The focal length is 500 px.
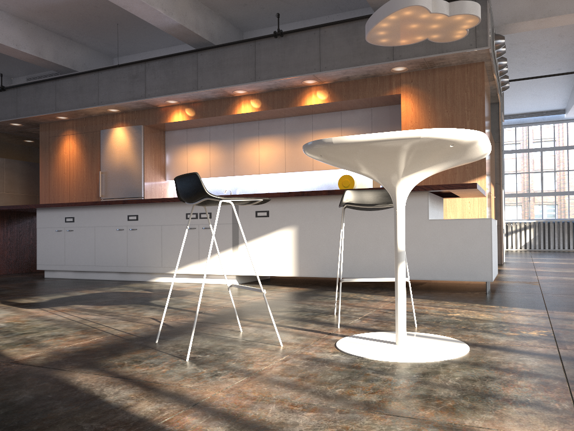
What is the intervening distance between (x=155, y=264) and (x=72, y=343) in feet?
10.8

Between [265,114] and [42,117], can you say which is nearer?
[265,114]

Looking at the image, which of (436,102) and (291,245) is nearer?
(291,245)

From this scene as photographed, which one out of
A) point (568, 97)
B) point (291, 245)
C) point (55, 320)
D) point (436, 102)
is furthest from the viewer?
point (568, 97)

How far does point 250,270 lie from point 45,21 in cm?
580

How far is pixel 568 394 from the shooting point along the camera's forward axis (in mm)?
1636

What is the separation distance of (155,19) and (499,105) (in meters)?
5.58

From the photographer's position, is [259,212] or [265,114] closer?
[259,212]

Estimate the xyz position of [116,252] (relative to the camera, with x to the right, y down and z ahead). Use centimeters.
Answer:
(-232, 31, 600)

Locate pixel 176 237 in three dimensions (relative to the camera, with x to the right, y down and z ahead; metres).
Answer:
(-1.50, 0.13, 5.64)

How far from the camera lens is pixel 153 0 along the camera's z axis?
637 cm

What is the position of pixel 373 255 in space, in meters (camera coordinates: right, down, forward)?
(0.62, 0.28, 4.72)

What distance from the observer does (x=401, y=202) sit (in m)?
2.36

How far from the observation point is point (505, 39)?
8830 mm

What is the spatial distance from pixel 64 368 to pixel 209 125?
7.03 m

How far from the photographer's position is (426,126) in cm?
662

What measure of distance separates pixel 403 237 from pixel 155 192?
718 cm

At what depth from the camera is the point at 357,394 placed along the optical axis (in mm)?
1659

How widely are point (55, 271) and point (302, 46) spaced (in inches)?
176

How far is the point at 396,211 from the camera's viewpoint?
2372 mm

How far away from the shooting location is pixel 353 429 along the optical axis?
4.49ft

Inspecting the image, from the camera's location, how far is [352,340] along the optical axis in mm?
2479

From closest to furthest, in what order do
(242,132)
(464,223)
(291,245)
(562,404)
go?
(562,404) → (464,223) → (291,245) → (242,132)
